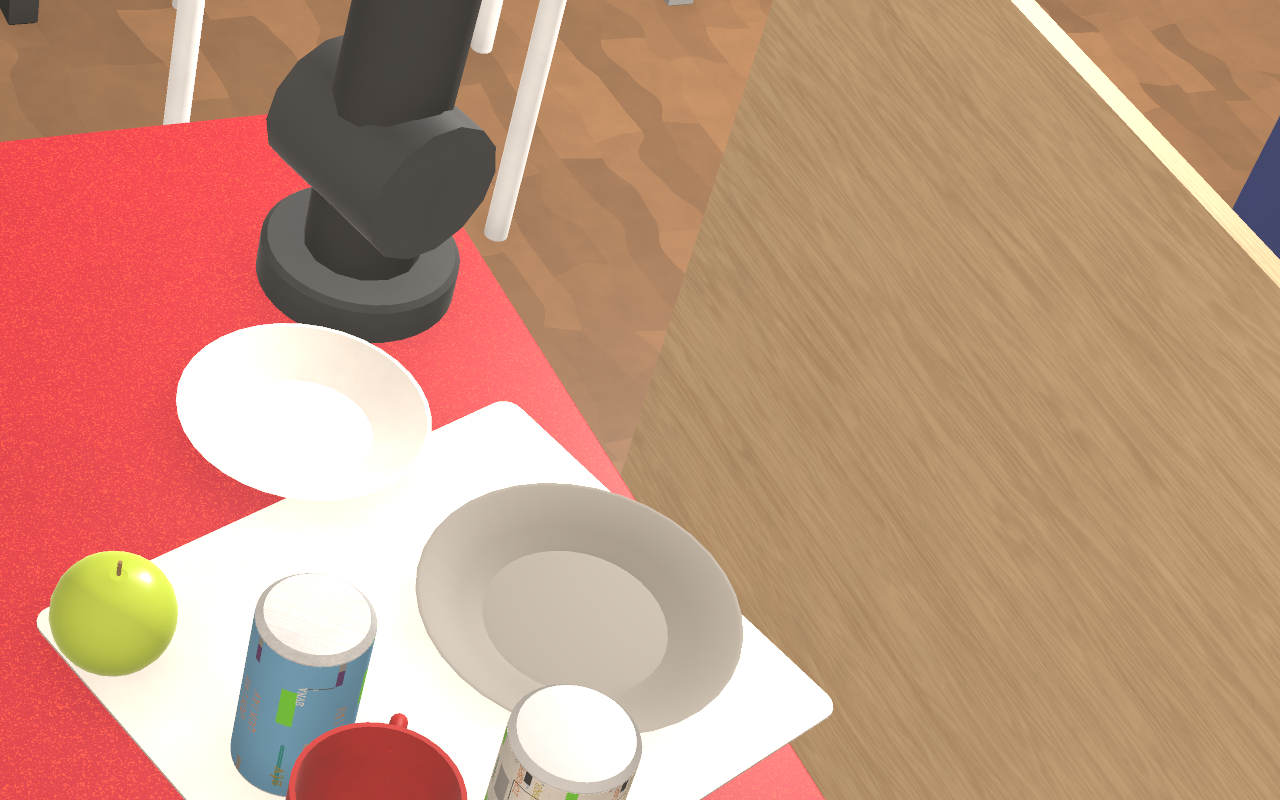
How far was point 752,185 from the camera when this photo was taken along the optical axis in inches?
79.80

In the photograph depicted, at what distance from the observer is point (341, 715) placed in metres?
1.27

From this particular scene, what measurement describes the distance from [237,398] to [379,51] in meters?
0.24

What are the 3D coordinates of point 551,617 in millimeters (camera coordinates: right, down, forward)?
(-55, 135, 1455)

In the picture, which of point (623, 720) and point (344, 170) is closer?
point (623, 720)

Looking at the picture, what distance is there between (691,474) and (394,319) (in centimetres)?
65.4

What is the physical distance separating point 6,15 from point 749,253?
3.935 ft

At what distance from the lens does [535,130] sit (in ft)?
9.56

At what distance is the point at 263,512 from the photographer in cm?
146.8

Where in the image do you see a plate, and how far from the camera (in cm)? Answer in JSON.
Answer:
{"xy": [579, 601], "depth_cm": 147.0}

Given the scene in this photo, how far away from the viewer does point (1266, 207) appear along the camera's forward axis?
2.70 m

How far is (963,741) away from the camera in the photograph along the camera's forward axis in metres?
1.88

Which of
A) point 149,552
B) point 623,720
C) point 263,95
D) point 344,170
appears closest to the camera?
point 623,720

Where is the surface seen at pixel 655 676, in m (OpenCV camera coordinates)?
(0.010, 0.170, 1.437)

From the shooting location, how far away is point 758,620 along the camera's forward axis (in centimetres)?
213.4

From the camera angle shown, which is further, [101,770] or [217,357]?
[217,357]

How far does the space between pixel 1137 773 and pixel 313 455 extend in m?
0.65

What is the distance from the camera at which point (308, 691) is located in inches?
49.14
